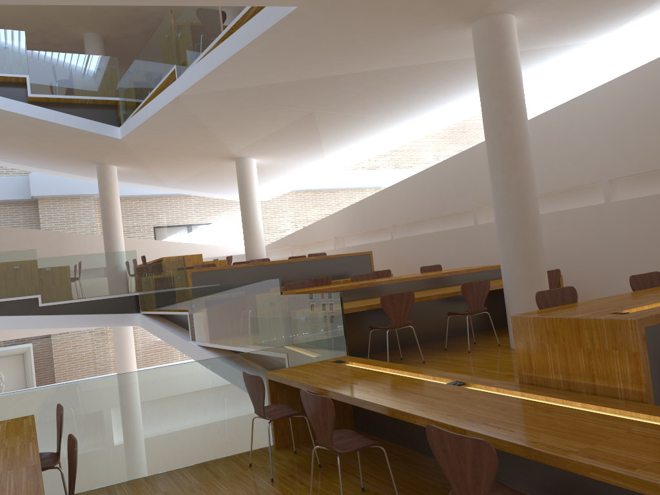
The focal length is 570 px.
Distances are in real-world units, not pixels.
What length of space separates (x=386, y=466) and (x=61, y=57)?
370 inches

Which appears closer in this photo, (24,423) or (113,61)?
(24,423)

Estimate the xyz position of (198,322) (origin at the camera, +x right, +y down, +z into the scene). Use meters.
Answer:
(-1.81, 1.03, 7.88)

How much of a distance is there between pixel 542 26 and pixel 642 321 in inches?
172

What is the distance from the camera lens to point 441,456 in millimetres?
2272

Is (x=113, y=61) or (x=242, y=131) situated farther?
(x=113, y=61)

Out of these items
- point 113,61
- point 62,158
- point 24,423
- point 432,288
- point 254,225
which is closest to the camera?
point 24,423

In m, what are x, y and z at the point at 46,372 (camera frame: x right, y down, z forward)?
(-6.80, 3.00, 13.70)

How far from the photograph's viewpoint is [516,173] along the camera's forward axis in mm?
5498

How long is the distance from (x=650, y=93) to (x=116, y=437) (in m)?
6.16

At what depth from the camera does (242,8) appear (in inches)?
472

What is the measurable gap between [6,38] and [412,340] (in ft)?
27.9

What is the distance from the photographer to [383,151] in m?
10.7

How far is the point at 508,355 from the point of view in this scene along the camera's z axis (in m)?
5.30

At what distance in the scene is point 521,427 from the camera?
7.95 ft

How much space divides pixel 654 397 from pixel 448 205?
6.64 metres

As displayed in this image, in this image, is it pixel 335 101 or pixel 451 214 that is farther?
pixel 451 214

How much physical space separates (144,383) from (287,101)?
16.7 feet

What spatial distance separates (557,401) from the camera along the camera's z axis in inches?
110

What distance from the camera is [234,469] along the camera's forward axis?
4123 millimetres

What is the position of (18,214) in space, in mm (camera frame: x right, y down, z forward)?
(-7470, -780, 13701)

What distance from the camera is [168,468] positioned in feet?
13.9

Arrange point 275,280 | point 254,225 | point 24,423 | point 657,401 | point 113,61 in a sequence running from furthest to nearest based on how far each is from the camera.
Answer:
point 254,225
point 113,61
point 275,280
point 24,423
point 657,401
